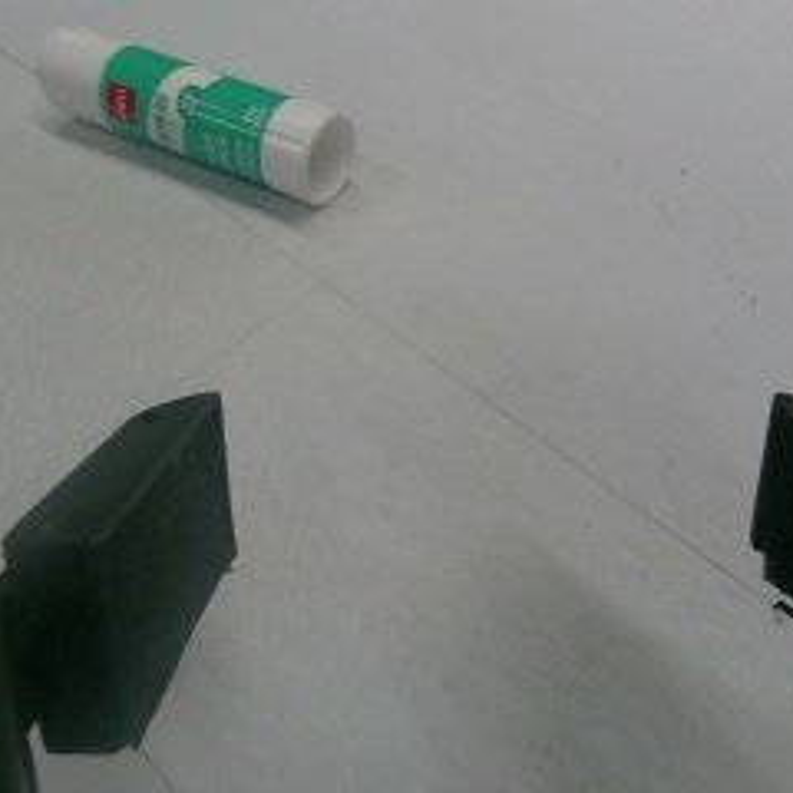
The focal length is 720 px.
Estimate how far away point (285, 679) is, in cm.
12.4
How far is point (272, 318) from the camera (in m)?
0.175
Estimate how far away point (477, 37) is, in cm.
26.2
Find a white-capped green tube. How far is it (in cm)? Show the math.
Location: (275, 140)
Edges: (180, 152), (209, 71)
Apparent size = √((209 − 180)² + (152 − 71)²) = 86 px
Physical size ≈ 2.3 cm
Distance = focal length × physical size / apparent size = 720 × 2.3 / 86 = 19.3 cm
